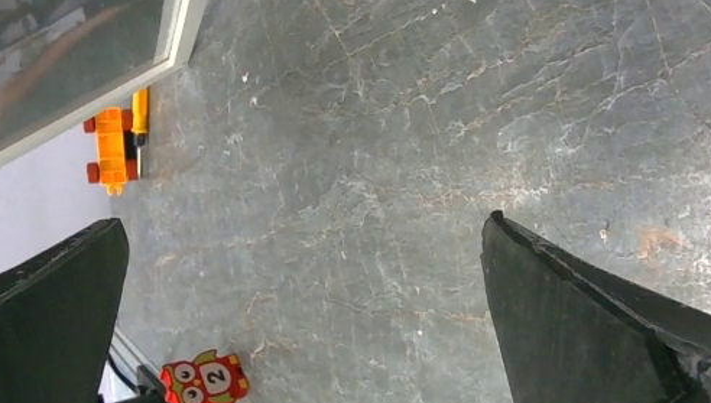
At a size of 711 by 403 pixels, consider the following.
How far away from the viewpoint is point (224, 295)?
1.933 feet

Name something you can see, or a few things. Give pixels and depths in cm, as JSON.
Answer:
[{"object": "orange toy", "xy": [114, 137], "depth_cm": 75.8}]

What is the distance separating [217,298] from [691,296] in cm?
45.3

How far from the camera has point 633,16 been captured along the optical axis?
23.6 centimetres

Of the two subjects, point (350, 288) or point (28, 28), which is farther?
point (350, 288)

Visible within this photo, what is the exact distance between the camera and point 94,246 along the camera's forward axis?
122mm

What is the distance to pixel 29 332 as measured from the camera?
0.095 meters

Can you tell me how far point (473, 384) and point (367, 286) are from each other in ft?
0.307

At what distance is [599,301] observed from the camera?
0.097 metres

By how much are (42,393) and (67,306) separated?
16mm

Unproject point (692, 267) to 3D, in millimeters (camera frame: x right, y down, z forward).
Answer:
(119, 23, 231)

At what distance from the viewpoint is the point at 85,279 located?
11.8cm

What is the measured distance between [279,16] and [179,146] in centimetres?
25.1

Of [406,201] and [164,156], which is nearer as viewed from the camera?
[406,201]

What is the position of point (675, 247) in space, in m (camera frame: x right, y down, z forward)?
(0.115, 0.016, 0.235)

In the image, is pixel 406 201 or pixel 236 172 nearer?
pixel 406 201

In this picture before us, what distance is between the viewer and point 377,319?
15.34 inches

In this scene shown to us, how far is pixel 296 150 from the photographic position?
448 mm
